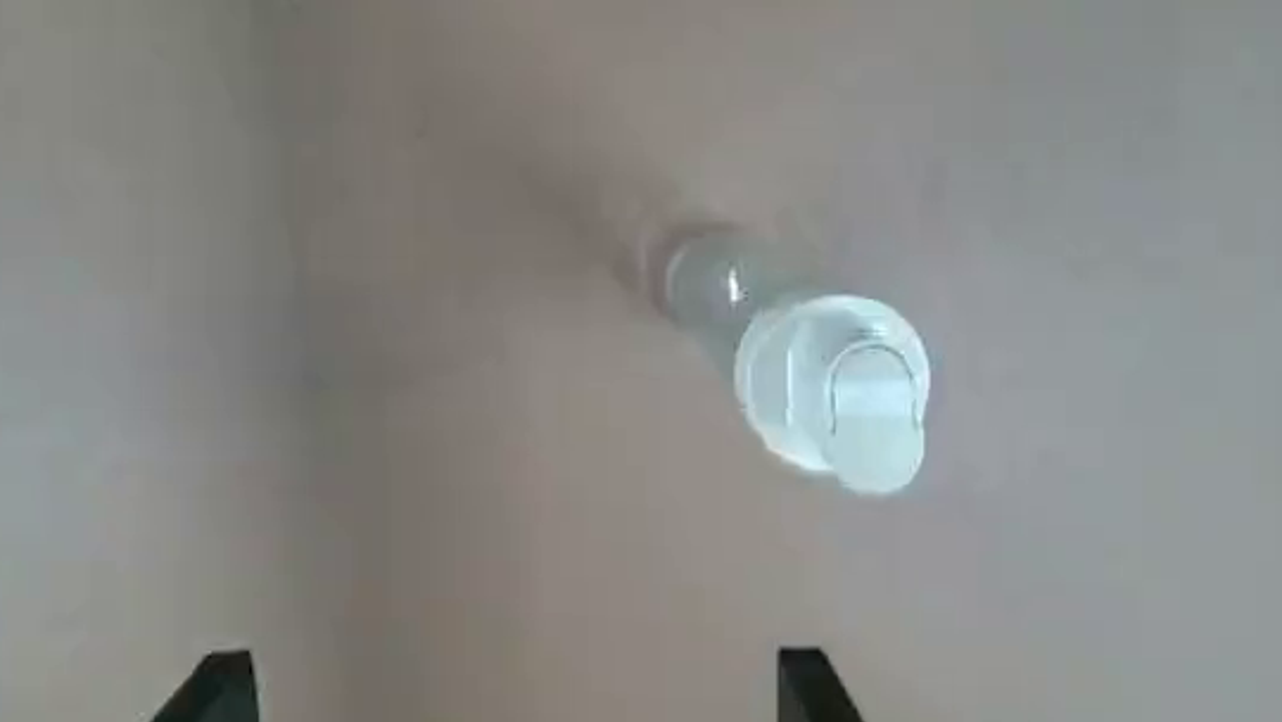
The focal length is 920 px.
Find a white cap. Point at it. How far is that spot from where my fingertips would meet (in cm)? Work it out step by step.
Where the fingertips would meet: pixel (524, 658), depth ≈ 15.6 cm
White cap: pixel (834, 369), depth ≈ 26.8 cm
Forward = object depth - fingertip depth = 26.8 - 15.6 = 11.2 cm
Right of the fingertips ≈ 8.4 cm
Down from the fingertips ≈ -4.5 cm
Straight-line distance = √(forward² + right² + down²) = √(11.2² + 8.4² + (-4.5)²) = 14.7 cm
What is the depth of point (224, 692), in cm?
12.8
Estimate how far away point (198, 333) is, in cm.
50.7
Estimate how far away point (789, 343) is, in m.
0.292
